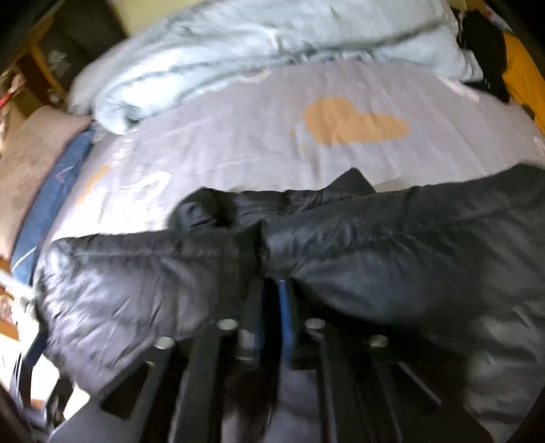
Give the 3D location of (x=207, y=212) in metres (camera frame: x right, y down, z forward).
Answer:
(-0.050, -0.014, 0.160)

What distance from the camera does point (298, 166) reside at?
0.208m

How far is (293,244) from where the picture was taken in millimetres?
112

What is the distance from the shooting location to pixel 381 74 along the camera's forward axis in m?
0.265

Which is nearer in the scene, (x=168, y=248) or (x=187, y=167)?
(x=168, y=248)

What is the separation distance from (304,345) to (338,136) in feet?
0.718

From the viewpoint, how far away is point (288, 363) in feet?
0.197

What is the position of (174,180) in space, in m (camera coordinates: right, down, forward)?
(-0.137, -0.071, 0.269)

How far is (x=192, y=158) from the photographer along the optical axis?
279mm

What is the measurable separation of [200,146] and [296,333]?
0.299 meters

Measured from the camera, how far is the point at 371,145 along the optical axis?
19.4 centimetres

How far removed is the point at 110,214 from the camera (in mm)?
283

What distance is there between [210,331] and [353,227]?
8.0 centimetres

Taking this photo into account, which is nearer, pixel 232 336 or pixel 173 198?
pixel 232 336

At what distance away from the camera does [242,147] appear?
0.822ft

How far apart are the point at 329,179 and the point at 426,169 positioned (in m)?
0.105

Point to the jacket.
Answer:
(392, 245)

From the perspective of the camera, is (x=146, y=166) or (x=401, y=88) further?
(x=146, y=166)
